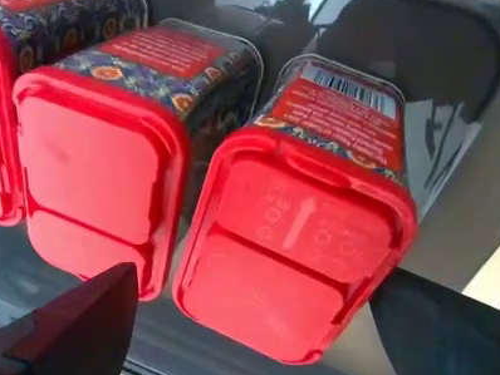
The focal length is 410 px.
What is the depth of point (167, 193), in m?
0.095
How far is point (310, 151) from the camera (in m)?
0.083
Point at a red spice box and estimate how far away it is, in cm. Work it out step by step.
Location: (130, 110)
Edge pixels: (17, 85), (186, 171)
Size in pixels = √((186 - 17)² + (171 - 85)²) = 190 px
Physical size ≈ 4.3 cm
Distance from the camera = focal length × physical size / size in pixels = 410 × 4.3 / 190 = 9.3 cm
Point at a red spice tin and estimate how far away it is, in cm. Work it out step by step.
Location: (300, 237)
Edge pixels: (211, 162), (401, 255)
Size in pixels = √((401 - 211)² + (255 - 162)²) = 212 px
Physical size ≈ 4.5 cm
Distance from the camera = focal length × physical size / size in pixels = 410 × 4.5 / 212 = 8.7 cm
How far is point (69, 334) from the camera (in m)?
0.068
